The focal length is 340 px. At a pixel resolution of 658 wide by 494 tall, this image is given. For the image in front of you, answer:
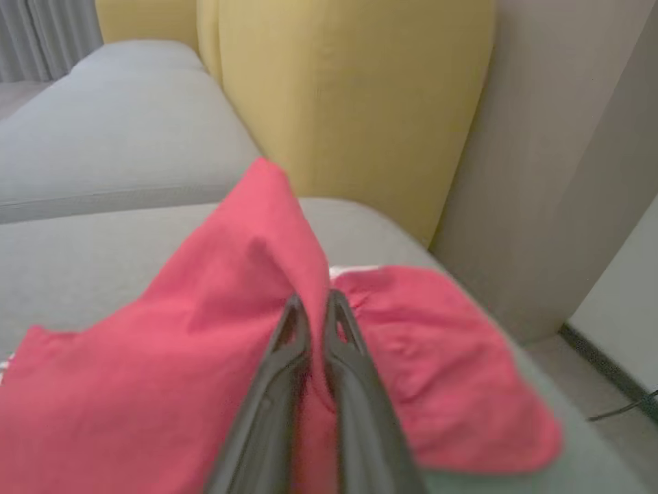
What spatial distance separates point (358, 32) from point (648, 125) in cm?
42.4

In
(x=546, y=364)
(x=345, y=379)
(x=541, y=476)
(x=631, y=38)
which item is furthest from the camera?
(x=546, y=364)

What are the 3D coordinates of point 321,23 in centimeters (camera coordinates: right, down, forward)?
(-1.1, -29.5, 46.7)

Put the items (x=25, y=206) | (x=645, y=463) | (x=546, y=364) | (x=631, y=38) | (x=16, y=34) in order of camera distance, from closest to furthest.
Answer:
1. (x=631, y=38)
2. (x=25, y=206)
3. (x=645, y=463)
4. (x=546, y=364)
5. (x=16, y=34)

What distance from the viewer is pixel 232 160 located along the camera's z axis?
0.619 meters

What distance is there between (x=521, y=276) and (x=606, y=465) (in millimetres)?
461

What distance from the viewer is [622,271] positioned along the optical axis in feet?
2.098

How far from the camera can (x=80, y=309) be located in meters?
0.237

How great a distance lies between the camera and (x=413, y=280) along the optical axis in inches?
10.26

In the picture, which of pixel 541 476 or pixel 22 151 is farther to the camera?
pixel 22 151

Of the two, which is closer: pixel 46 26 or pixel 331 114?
pixel 331 114

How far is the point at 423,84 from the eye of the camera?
0.534 meters

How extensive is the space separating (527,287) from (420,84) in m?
0.388

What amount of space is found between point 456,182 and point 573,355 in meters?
0.452

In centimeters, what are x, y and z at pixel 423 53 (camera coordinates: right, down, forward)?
(13.4, -27.4, 50.6)

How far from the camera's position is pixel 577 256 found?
0.603 m

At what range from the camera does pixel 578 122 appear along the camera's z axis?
47.3 centimetres

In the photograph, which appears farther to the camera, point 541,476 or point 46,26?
point 46,26

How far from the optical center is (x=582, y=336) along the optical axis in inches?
28.08

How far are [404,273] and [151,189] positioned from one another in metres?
0.431

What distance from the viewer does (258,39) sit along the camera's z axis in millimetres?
725

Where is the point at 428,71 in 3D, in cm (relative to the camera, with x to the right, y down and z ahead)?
(14.7, -25.8, 52.5)

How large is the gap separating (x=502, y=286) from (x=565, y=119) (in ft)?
0.907
